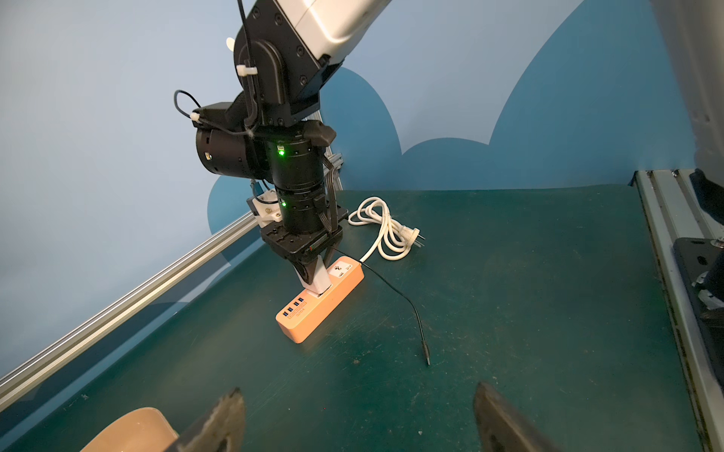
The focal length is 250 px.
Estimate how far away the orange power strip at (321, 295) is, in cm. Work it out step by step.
True size ~ 14.7 cm
Endpoints: (284, 333), (356, 261)
Size in the image = sqrt((356 - 284)**2 + (333 - 261)**2) = 102 px
Depth = focal length * true size / size in the image = 250 * 14.7 / 102 = 36.0 cm
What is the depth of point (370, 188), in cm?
76.9
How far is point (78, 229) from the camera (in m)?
0.42
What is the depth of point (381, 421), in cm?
25.5
